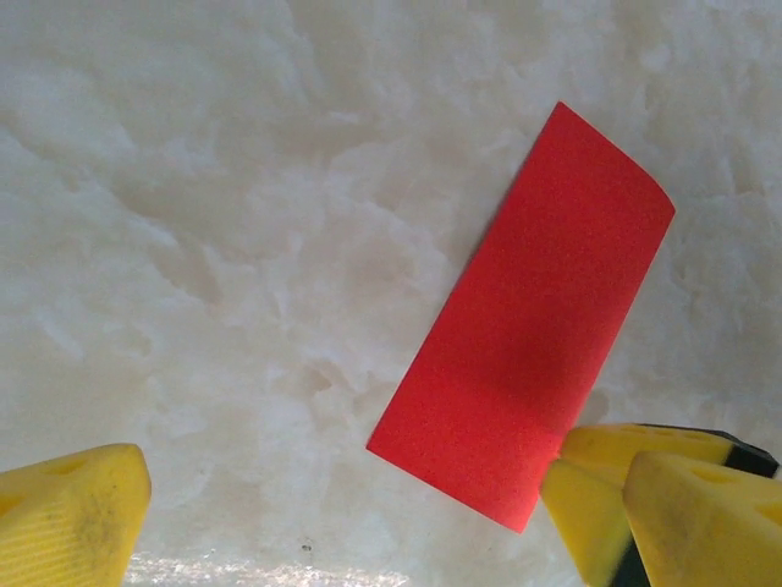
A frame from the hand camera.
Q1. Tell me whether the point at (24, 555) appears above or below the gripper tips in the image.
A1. below

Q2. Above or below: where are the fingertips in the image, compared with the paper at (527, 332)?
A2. below

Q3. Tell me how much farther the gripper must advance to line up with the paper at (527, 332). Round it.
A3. 14 centimeters

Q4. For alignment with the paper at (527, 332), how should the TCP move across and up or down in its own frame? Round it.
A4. 7 centimeters to the right, 5 centimeters down

